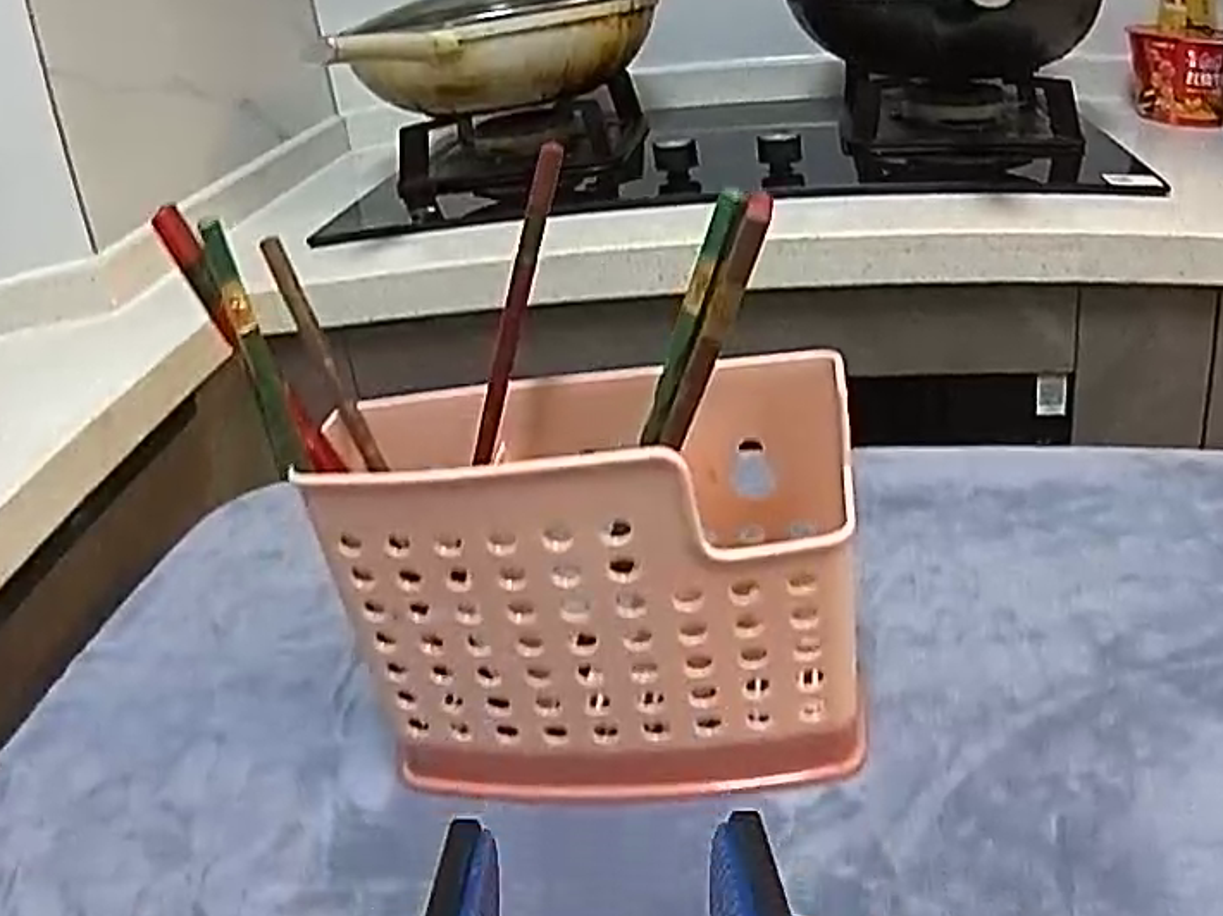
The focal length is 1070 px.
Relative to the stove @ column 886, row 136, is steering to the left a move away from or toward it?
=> Away from
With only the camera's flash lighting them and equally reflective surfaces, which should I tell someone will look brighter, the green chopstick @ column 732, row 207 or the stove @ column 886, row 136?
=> The green chopstick
